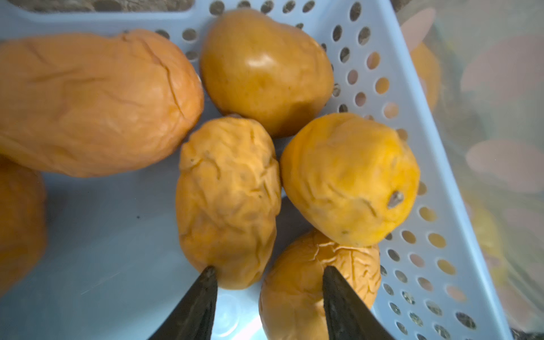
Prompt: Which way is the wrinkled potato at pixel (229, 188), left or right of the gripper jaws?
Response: left

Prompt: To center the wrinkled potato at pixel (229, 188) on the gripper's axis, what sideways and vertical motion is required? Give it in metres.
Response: left by 0.018, then up by 0.041

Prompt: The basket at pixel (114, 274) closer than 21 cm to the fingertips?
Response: yep

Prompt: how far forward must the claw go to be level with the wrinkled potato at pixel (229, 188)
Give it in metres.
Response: 0.012

